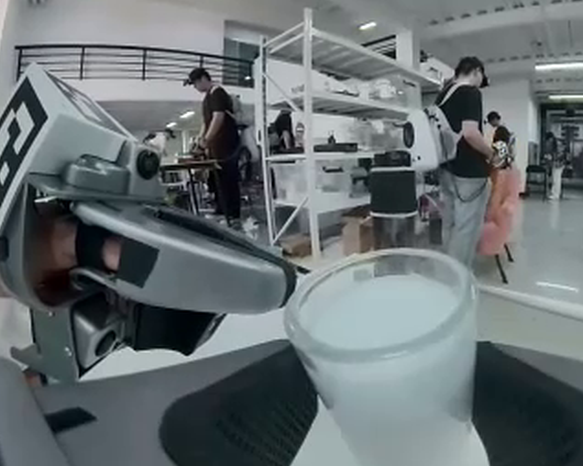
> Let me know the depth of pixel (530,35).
approximately 2.49 meters
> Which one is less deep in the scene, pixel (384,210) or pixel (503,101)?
pixel (384,210)
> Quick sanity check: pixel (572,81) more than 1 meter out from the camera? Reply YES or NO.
YES
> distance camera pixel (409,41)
approximately 2.98 meters
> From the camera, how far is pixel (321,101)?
approximately 2.02 meters
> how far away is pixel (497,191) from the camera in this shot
approximately 1.80 meters
